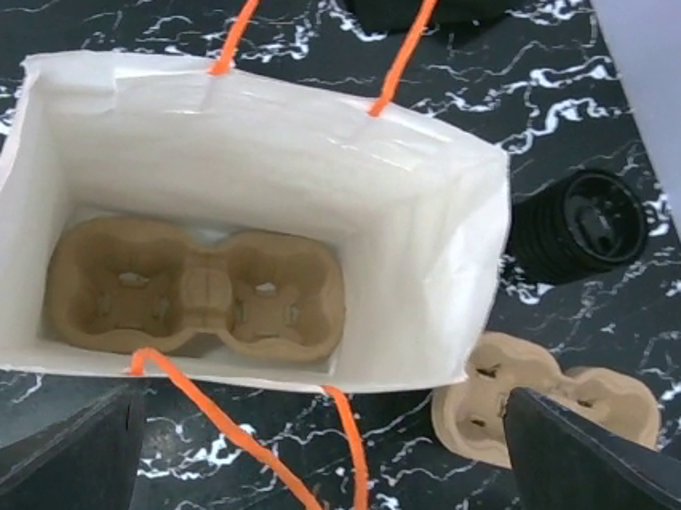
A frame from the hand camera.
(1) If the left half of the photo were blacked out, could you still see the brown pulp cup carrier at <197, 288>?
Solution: no
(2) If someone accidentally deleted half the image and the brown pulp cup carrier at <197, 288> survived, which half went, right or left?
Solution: right
